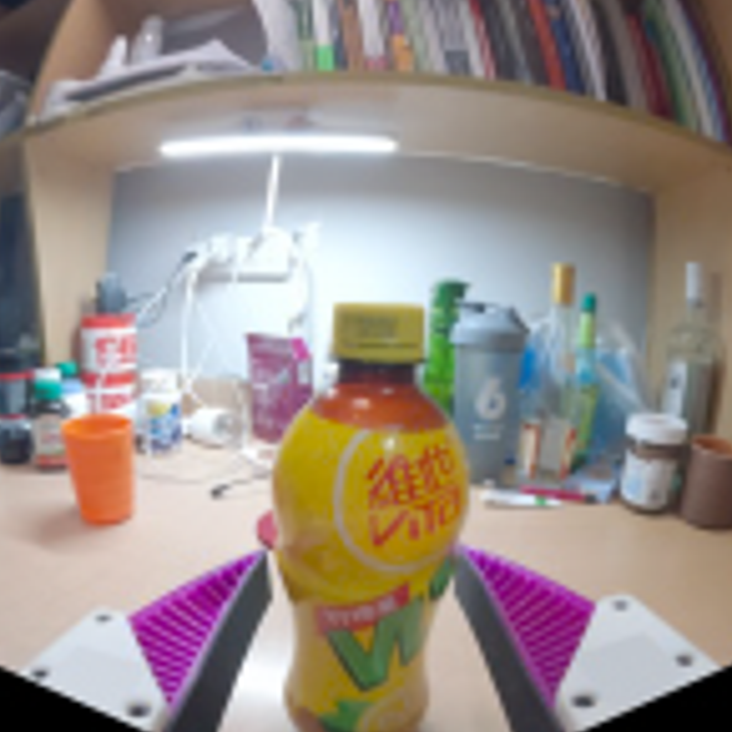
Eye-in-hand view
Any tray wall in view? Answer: No
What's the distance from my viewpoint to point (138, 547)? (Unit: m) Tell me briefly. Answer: The depth is 0.321 m.
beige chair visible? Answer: No
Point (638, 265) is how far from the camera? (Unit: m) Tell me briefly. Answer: Looks like 0.726 m.
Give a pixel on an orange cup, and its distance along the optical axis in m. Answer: (103, 466), 0.339 m
